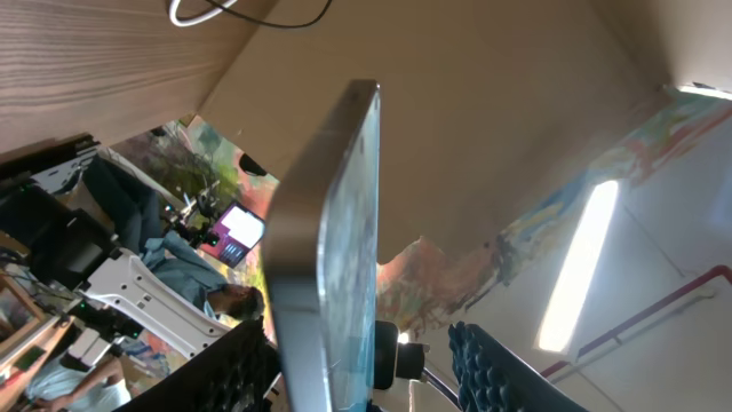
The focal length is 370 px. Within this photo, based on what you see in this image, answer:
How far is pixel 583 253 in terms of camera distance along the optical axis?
213.0 cm

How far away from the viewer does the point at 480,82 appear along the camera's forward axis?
836 mm

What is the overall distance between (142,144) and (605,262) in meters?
2.935

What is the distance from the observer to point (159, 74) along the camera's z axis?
1.958 ft

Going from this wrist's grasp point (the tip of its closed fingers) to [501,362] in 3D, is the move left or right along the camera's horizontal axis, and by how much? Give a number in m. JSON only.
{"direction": "right", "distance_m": 0.028}

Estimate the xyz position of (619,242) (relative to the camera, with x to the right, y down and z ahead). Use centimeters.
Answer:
(161.6, 22.3, 235.0)

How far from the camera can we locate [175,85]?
0.682m

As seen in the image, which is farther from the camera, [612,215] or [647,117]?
[612,215]

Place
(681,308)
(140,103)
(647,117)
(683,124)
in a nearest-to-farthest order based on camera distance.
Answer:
1. (140,103)
2. (647,117)
3. (681,308)
4. (683,124)

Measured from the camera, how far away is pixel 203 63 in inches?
27.99

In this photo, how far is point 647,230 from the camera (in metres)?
2.297

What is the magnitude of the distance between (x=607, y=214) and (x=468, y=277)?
3.359ft

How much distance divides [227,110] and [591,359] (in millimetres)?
2566

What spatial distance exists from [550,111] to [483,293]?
2135 millimetres

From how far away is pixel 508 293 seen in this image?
2.620 m

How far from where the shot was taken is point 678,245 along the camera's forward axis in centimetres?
220.7

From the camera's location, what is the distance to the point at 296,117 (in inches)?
35.49

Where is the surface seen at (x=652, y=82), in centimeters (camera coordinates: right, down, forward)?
(62.7, -27.2, 80.4)

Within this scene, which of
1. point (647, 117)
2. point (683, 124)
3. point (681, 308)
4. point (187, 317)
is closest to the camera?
point (187, 317)

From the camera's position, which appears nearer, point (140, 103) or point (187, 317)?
point (187, 317)

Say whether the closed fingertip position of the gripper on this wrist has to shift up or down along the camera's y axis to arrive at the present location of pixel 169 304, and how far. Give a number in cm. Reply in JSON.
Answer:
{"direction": "down", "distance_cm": 8.8}

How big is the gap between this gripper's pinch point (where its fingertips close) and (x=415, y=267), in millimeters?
2726

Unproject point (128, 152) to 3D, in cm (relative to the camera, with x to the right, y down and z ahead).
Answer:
(-132.9, -30.3, 205.3)

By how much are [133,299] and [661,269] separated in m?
2.760

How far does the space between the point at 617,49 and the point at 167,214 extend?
2041 millimetres

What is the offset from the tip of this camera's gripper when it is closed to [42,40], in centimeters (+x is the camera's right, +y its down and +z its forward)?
(-30.3, -19.0, 24.9)

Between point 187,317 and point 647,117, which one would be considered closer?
point 187,317
